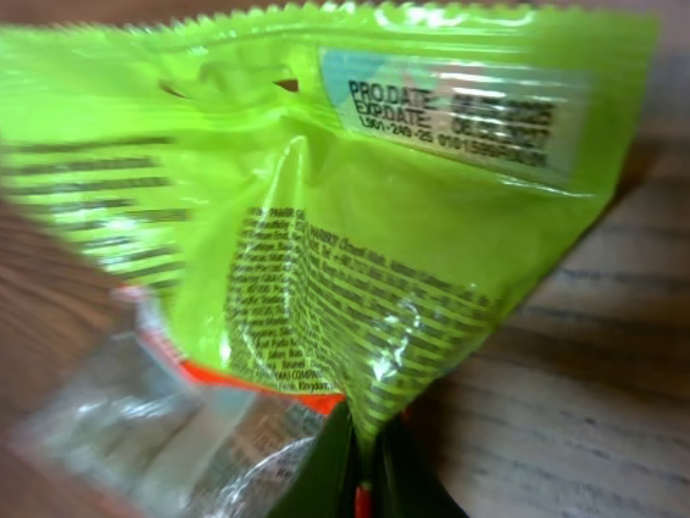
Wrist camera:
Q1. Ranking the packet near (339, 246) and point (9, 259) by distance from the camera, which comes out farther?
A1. point (9, 259)

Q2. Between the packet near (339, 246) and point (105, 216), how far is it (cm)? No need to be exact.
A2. 11 centimeters

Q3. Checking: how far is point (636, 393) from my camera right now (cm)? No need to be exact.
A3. 10 centimeters

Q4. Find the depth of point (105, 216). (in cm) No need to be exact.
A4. 18 centimeters

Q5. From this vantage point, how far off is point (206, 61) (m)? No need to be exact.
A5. 0.14 meters

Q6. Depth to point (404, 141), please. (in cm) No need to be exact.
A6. 12 centimeters

